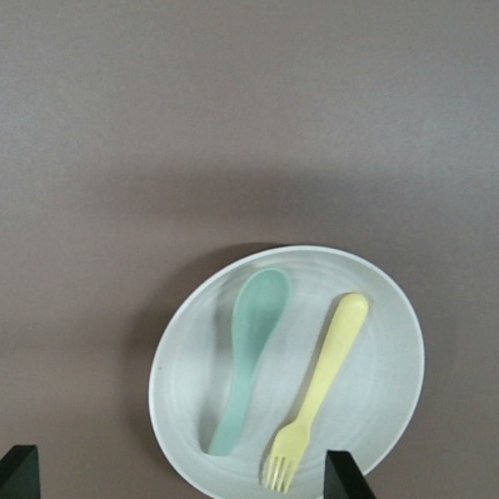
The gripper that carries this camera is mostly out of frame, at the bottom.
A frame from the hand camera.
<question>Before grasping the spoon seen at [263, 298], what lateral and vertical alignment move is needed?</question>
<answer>Right by 4.4 centimeters; up by 4.5 centimeters.</answer>
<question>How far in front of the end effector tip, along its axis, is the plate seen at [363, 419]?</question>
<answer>21.1 centimeters.</answer>
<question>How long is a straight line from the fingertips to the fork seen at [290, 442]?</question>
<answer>22.2 centimeters.</answer>
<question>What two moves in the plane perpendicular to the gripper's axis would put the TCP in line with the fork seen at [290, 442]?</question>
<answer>Right by 6.9 centimeters; down by 6.8 centimeters.</answer>
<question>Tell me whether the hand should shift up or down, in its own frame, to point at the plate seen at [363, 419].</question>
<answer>Down.</answer>
